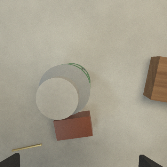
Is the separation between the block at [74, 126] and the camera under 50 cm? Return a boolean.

true

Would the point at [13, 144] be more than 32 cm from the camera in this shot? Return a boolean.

false

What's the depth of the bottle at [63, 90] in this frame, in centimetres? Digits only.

13

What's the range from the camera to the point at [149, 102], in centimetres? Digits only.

24

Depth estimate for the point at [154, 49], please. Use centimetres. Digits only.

23

